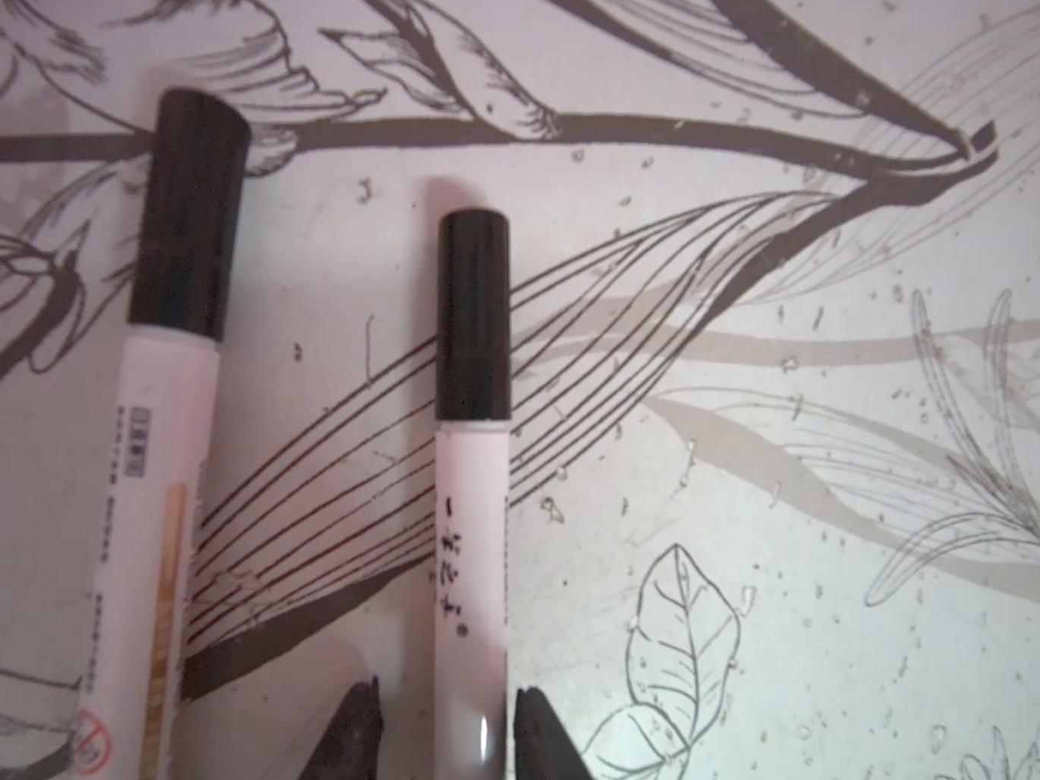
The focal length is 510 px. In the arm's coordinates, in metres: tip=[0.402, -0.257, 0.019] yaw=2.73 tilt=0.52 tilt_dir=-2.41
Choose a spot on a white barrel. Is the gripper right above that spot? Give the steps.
White barrel: pixel (470, 633)
Where the gripper would land: (440, 720)
Gap right in the image ≈ 0.004 m
Gap up in the image ≈ 0.017 m
Image right, in the arm's axes = (cos(yaw), sin(yaw)) = (cos(2.73), sin(2.73)) = (-0.916, 0.400)
Image up, in the arm's axes = (-sin(yaw), cos(yaw)) = (-0.400, -0.916)
Move = gap right · image right + gap up · image up = 0.004 · (-0.916, 0.400) + 0.017 · (-0.400, -0.916) = (-0.010, -0.014) m
New position = tip + move = (0.402, -0.257) + (-0.010, -0.014) = (0.392, -0.271) m
Length of the move = √((-0.010)² + (-0.014)²) = 0.017 m
Lined up (within 0.02 m)? 0.017 < 0.02, so yes
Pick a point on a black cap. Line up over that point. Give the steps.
Black cap: pixel (203, 132)
Where the gripper would land: (440, 720)
Gap right in the image ≈ -0.039 m
Gap up in the image ≈ 0.093 m
Image right, in the arm's axes = (cos(yaw), sin(yaw)) = (cos(2.73), sin(2.73)) = (-0.916, 0.400)
Image up, in the arm's axes = (-sin(yaw), cos(yaw)) = (-0.400, -0.916)
Move = gap right · image right + gap up · image up = -0.039 · (-0.916, 0.400) + 0.093 · (-0.400, -0.916) = (-0.001, -0.101) m
New position = tip + move = (0.402, -0.257) + (-0.001, -0.101) = (0.401, -0.358) m
Length of the move = √((-0.001)² + (-0.101)²) = 0.101 m
Lined up already (within 0.02 m)? 0.101 ≥ 0.02, so no
